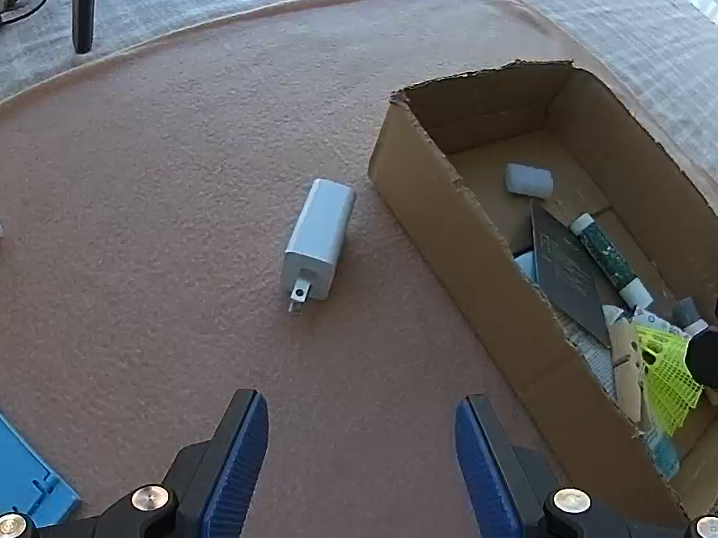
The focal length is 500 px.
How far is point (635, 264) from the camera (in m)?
0.305
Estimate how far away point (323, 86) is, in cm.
32.7
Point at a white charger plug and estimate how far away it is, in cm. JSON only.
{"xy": [311, 254], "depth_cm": 21.7}
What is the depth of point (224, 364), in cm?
21.9
